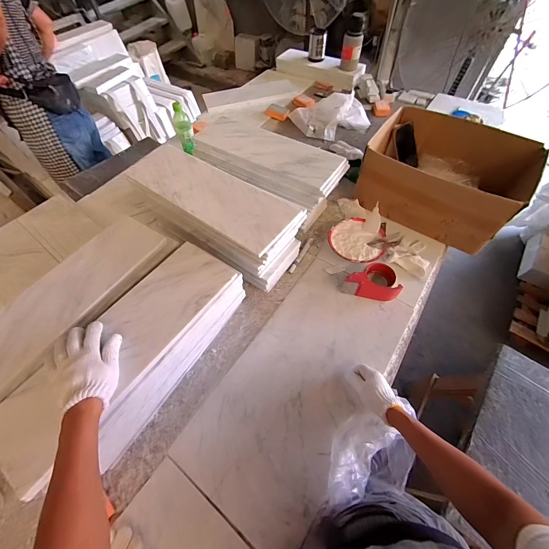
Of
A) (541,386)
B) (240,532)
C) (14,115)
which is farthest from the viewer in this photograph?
(14,115)

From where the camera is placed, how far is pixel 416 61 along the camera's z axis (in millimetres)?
1591

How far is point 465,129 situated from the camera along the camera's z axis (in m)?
0.872

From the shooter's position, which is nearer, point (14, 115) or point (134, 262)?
point (134, 262)

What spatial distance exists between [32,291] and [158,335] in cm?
31.9

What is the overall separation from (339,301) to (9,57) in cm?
156.6

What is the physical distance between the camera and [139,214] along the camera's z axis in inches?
35.31

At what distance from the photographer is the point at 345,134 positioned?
115.7 cm

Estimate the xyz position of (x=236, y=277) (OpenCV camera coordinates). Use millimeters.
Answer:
(-80, 5, 561)

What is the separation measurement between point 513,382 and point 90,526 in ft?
3.184

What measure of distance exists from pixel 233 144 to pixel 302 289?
480mm

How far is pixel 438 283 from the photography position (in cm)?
156.3

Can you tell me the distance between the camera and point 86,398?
396mm

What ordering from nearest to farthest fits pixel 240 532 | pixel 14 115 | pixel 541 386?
pixel 240 532 → pixel 541 386 → pixel 14 115

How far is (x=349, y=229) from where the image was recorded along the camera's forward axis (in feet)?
2.659

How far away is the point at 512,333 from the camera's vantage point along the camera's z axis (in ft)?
4.237

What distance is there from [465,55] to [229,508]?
2030mm

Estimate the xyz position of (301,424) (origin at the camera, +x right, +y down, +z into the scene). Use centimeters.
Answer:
(5.9, 32.4, 57.7)

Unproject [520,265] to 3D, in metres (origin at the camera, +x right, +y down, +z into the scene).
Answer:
(1.301, -0.046, 1.412)

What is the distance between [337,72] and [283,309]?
1289 mm

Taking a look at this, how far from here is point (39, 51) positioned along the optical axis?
118.9 centimetres

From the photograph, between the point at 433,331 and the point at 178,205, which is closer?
the point at 178,205

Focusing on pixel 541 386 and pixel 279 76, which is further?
pixel 279 76
